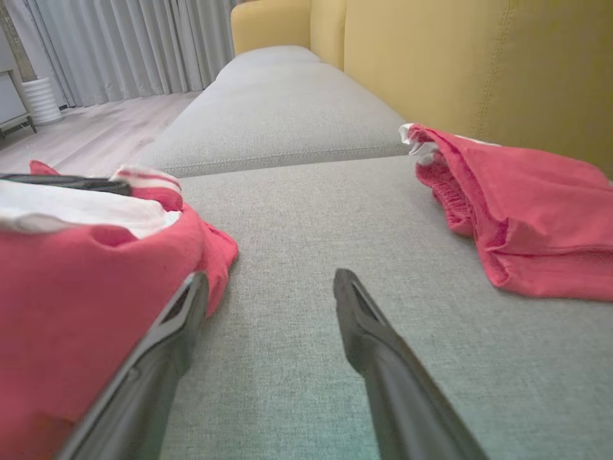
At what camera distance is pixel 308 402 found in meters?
0.139

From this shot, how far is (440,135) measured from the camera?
0.790 feet

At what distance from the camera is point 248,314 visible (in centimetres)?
17.8

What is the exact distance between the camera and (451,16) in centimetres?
54.7

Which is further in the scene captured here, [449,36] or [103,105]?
[103,105]

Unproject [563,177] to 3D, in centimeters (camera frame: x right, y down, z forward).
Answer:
(17.6, -3.6, 23.7)

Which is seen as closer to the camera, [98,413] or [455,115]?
[98,413]

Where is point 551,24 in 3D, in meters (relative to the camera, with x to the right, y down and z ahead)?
(0.311, -0.261, 0.441)

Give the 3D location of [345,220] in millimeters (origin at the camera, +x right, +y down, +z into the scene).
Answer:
(30, -8, 261)

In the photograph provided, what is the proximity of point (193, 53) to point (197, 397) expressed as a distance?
369.0 centimetres

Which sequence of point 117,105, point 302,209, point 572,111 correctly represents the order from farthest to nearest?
point 117,105, point 572,111, point 302,209

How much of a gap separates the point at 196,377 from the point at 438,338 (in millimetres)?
125

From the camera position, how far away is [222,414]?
0.434ft

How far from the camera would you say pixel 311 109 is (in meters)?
0.655

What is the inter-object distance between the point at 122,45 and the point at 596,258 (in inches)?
154.63

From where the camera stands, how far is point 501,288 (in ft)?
0.645

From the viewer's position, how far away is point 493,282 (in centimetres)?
19.8

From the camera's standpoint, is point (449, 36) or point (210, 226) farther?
point (449, 36)

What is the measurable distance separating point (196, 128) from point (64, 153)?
1.765 metres

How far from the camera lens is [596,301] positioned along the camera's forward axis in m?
0.190

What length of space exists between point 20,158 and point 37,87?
3.410ft

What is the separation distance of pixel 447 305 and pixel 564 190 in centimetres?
11.0

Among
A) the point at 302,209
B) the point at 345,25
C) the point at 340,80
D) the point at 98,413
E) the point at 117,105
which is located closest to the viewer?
the point at 98,413
